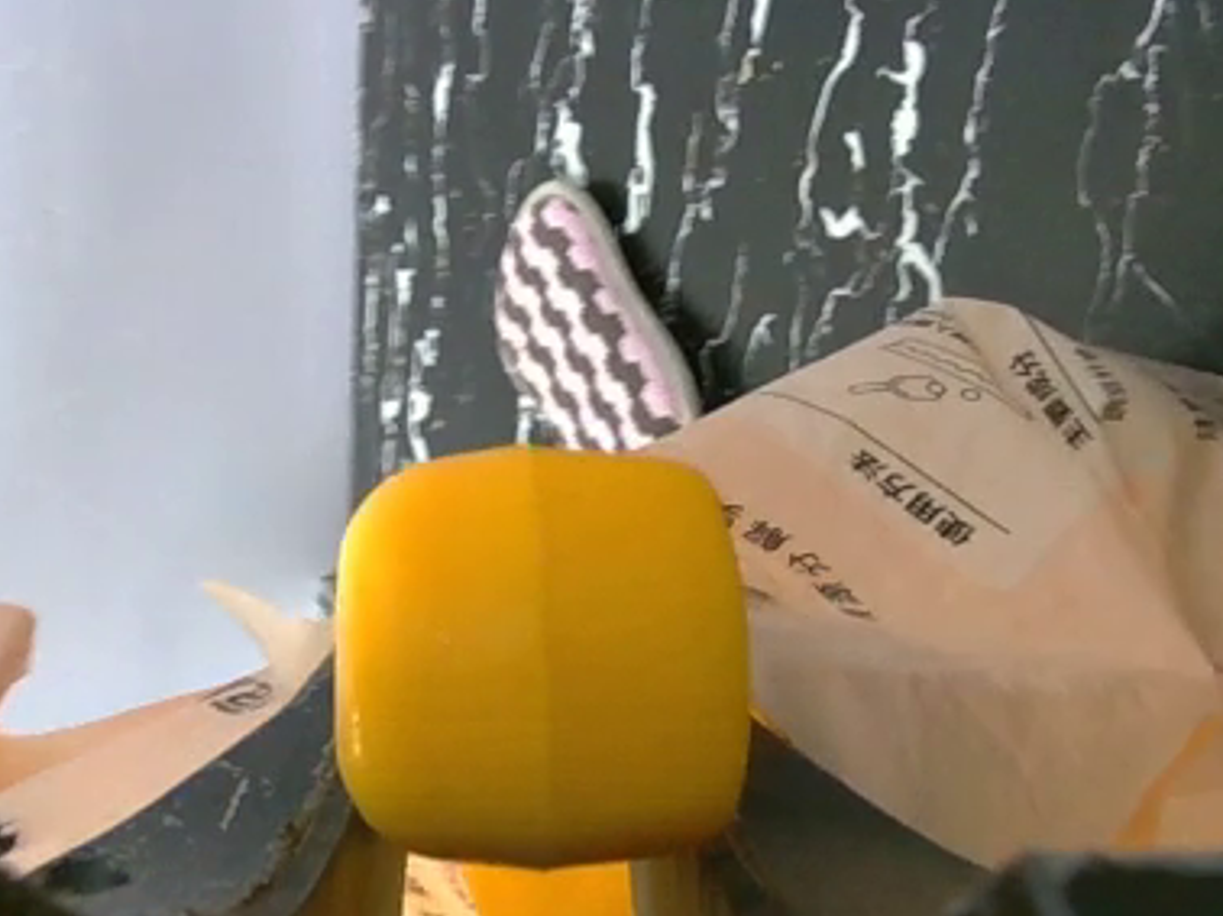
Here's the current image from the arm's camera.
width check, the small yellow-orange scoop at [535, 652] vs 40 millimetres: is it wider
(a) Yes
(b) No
b
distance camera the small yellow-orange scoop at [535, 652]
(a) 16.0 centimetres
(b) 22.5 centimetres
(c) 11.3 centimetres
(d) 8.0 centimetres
d
